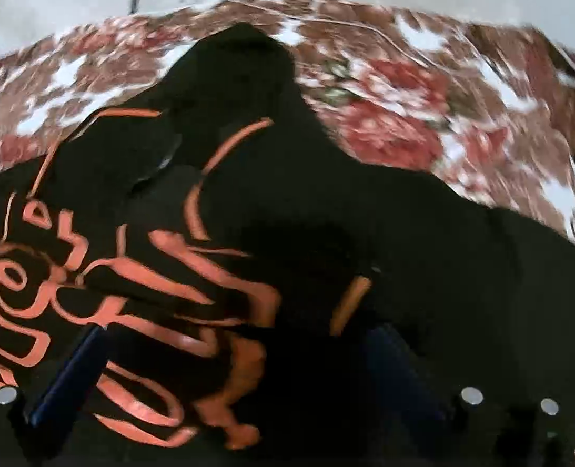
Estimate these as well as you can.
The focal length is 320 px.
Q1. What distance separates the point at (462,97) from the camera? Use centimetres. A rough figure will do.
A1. 45 centimetres

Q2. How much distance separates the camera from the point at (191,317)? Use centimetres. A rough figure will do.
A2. 19 centimetres

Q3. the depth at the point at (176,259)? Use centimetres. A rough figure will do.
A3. 21 centimetres

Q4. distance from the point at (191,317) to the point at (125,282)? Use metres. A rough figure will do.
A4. 0.06 metres

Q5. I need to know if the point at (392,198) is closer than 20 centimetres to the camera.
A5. No

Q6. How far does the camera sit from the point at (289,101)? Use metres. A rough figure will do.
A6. 0.35 metres

